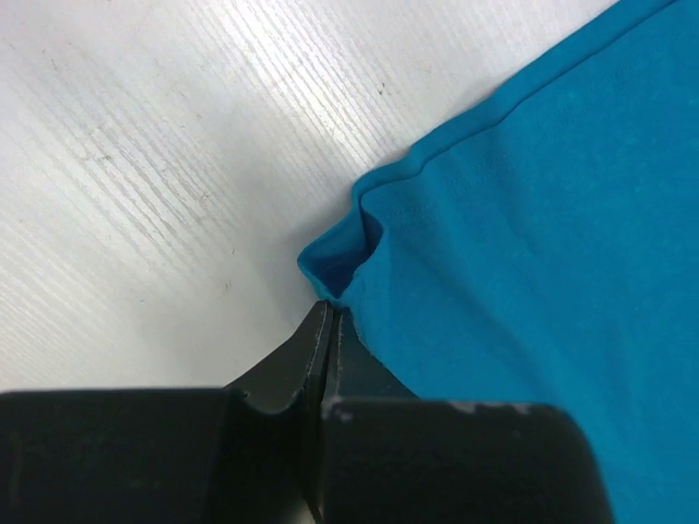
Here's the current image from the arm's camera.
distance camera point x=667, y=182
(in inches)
8.1 in
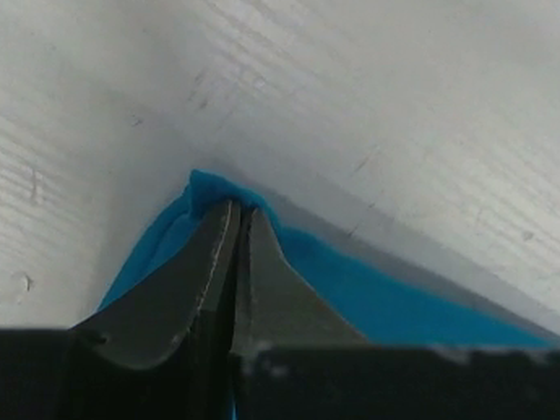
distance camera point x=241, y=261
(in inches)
4.3 in
